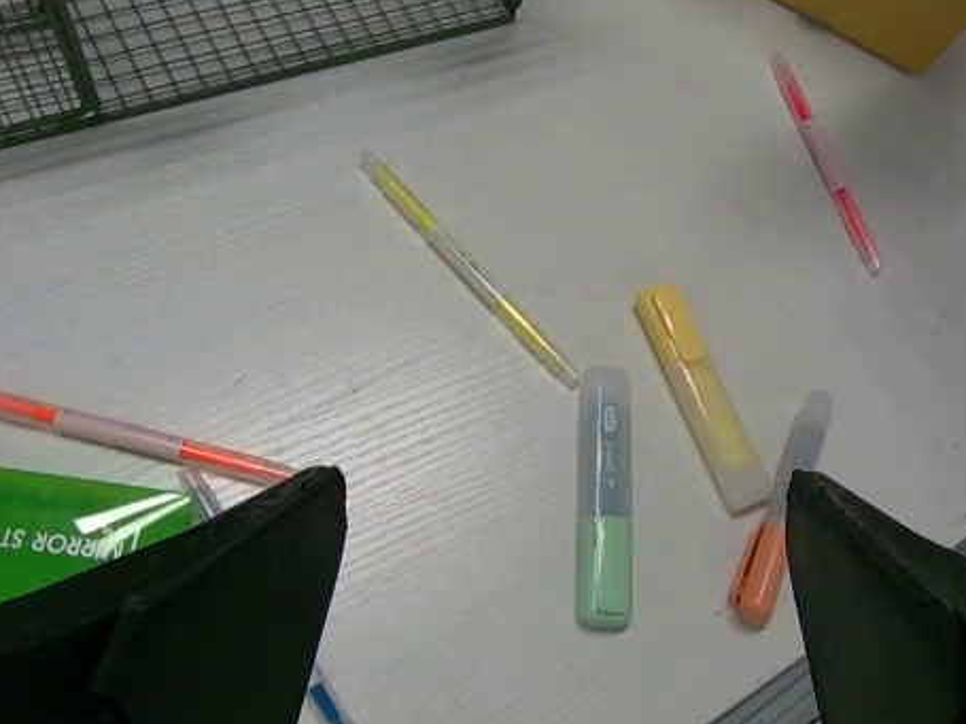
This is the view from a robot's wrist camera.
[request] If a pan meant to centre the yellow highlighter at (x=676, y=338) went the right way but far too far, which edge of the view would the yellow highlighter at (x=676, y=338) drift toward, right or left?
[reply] Left
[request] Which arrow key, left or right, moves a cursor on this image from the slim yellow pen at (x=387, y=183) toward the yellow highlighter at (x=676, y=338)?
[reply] Right
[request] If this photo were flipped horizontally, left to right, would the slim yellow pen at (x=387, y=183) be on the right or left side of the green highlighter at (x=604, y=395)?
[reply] Right
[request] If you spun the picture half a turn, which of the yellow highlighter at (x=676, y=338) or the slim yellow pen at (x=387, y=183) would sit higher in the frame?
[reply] The yellow highlighter
